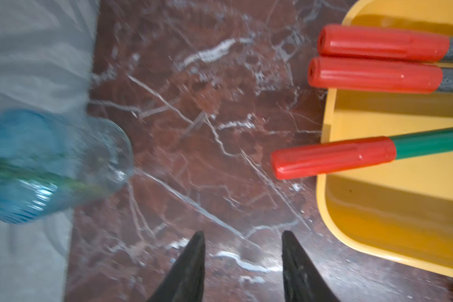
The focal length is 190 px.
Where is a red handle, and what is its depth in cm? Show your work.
Location: (306, 161)
Endpoints: (272, 166), (395, 147)
Apparent span = √((395 - 272)² + (166 - 147)²) = 124 px
Actual span ≈ 11.1 cm
Depth = focal length × actual span / apparent span = 190 × 11.1 / 124 = 17.0 cm
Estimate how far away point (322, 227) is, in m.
0.254
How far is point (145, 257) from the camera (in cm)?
29.8
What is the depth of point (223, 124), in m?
0.282
